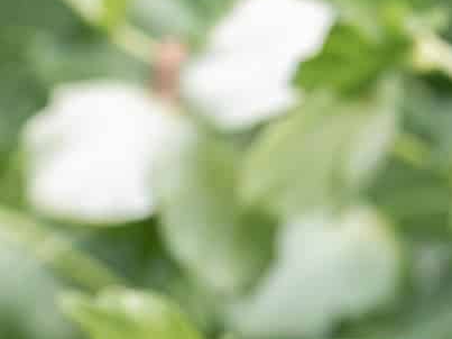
Question: Whats the length of the white hellebore flower at pixel (155, 130)
Answer: Based on the photo, the length of the white hellebore flower at pixel (155, 130) is estimated at 78 millimeters.

